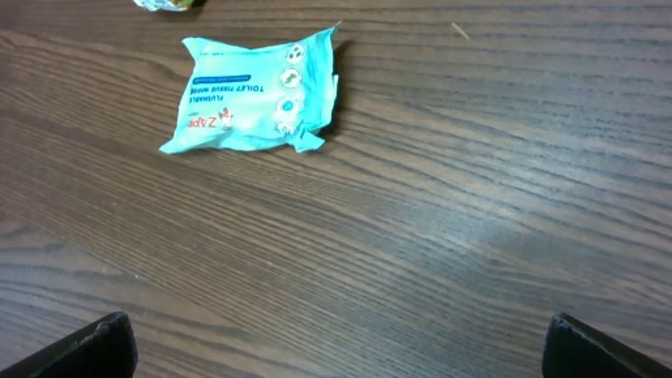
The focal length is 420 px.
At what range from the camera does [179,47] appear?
12.37 inches

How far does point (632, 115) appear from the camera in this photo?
20.5 cm

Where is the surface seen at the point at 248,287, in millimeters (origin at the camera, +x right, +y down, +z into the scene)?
(-56, 63, 274)

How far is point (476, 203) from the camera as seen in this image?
0.747ft

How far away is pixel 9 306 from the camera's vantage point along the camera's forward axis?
14.01 inches

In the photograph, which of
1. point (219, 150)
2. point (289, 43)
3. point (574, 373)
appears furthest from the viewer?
point (219, 150)

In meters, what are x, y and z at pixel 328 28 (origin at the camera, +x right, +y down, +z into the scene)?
(-0.005, -0.104, 0.270)

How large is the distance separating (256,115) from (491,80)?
0.135 meters

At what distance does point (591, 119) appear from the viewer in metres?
0.211

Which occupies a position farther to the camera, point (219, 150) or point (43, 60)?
point (43, 60)

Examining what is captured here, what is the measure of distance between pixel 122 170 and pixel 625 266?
0.330m

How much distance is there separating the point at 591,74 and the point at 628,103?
2.2cm

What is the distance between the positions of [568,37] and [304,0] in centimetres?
16.1

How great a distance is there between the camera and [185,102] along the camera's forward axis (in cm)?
26.6

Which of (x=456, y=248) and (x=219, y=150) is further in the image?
(x=219, y=150)

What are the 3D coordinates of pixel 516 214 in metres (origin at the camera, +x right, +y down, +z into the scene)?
(0.094, 0.013, 0.220)

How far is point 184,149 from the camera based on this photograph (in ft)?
0.902

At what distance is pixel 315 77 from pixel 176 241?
152 millimetres

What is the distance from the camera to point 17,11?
1.282 feet

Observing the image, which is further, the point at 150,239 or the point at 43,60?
the point at 43,60

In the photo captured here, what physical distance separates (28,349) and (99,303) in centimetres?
8.7

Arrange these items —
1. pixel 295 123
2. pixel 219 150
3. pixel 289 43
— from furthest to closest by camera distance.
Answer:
pixel 219 150
pixel 289 43
pixel 295 123

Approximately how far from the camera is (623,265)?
0.201m
